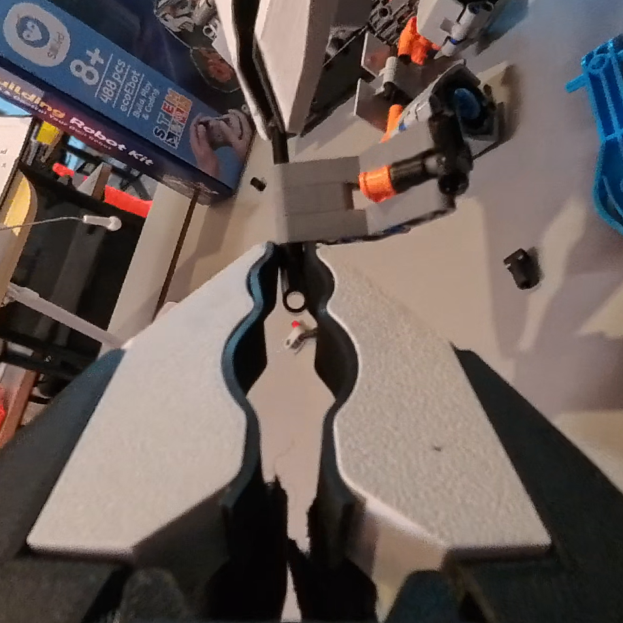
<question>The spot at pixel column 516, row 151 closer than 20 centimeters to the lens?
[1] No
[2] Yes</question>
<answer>1</answer>
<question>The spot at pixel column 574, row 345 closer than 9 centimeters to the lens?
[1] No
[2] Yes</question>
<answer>1</answer>
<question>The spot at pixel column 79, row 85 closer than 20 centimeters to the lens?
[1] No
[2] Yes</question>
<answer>1</answer>
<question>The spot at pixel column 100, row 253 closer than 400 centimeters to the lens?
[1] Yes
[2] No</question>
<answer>1</answer>
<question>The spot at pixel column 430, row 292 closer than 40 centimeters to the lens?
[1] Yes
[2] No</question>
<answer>1</answer>
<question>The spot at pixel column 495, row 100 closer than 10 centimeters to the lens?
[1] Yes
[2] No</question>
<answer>2</answer>
